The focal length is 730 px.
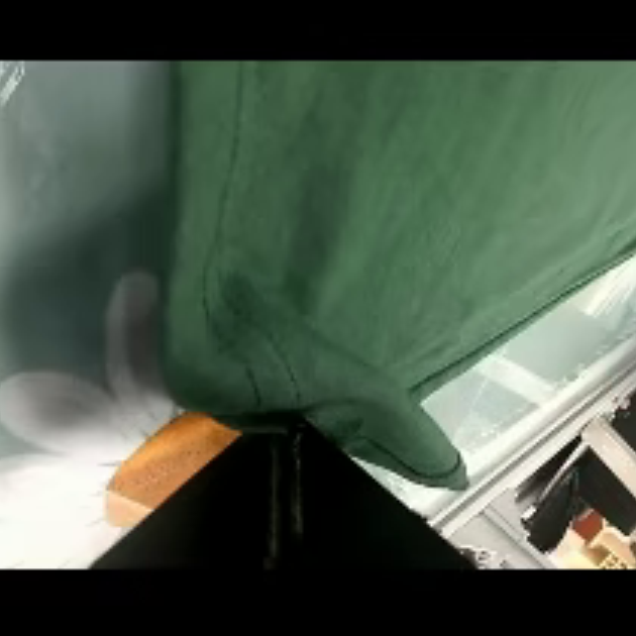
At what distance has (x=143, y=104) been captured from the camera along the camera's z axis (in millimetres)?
94

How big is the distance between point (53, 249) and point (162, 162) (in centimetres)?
1.9

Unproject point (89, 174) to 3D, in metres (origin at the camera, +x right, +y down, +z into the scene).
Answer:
(-0.030, -0.019, 0.095)

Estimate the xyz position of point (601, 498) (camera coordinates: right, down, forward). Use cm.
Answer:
(23.6, 15.0, 61.3)

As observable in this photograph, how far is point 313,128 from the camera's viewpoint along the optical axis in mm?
116

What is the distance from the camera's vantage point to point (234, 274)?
12.4 cm

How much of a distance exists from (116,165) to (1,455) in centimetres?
5.5

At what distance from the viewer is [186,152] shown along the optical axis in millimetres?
100

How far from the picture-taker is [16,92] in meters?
0.082

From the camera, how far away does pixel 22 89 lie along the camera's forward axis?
0.082 metres

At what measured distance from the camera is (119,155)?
0.317 ft

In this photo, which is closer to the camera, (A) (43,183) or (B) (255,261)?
(A) (43,183)

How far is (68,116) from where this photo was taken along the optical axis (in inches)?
3.48

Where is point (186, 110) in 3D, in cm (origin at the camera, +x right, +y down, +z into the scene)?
(-1.7, -2.7, 9.6)

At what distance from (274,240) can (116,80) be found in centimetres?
4.5

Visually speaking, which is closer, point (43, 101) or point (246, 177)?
point (43, 101)

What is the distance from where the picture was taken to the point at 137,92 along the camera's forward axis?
92 millimetres

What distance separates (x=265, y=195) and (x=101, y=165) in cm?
3.0

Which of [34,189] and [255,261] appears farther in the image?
[255,261]

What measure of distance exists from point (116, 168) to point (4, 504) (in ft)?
0.222
